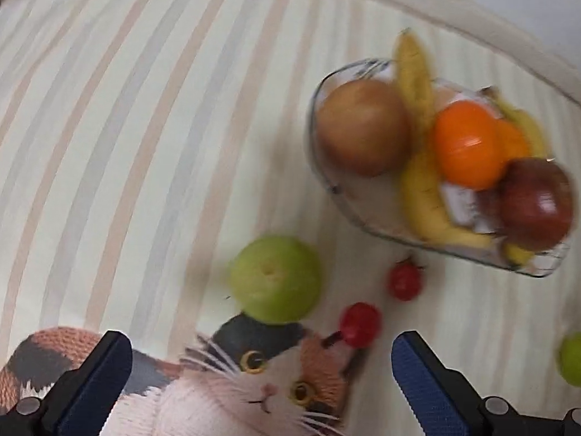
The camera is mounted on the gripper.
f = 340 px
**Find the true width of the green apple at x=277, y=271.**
~5.2 cm

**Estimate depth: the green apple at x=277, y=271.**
~17.7 cm

